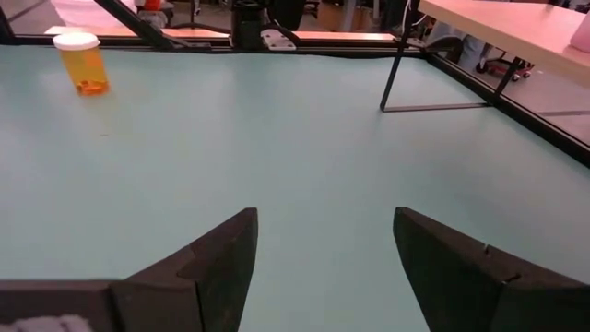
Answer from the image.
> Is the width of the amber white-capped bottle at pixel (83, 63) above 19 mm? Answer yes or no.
yes
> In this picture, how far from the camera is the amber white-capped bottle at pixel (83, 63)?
359 mm
